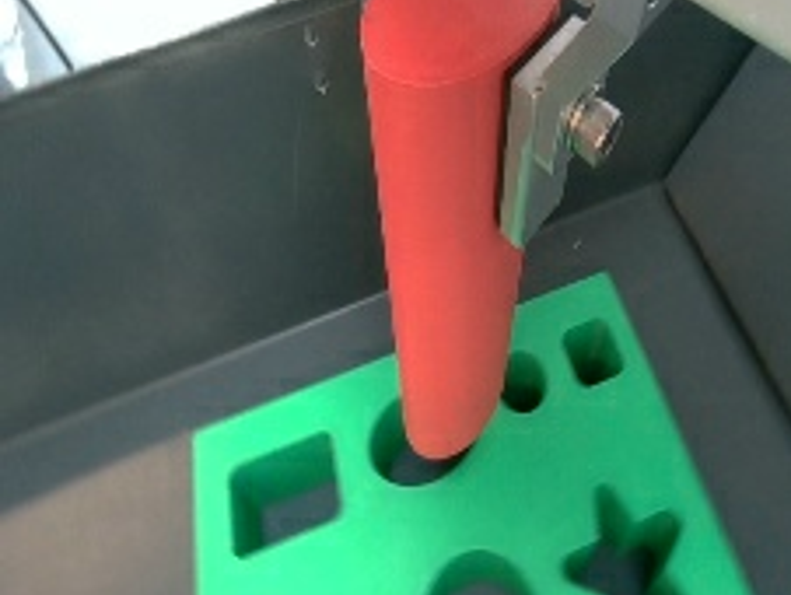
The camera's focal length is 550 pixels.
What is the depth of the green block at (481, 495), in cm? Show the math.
True span: about 24.1 cm
Endpoints: (197, 495), (705, 495)
Span in the image = 705 - 197 = 508 px
Depth = focal length * true span / span in the image = 550 * 24.1 / 508 = 26.1 cm
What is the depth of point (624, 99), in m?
0.350
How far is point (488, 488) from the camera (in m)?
0.258
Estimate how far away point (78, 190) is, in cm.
28.2
